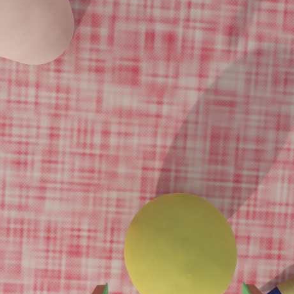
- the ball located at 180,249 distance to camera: 13.5 cm
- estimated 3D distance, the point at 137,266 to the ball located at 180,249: 2.6 cm
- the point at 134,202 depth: 19.9 cm
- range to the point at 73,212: 19.8 cm
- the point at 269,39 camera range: 19.4 cm
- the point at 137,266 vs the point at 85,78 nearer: the point at 137,266
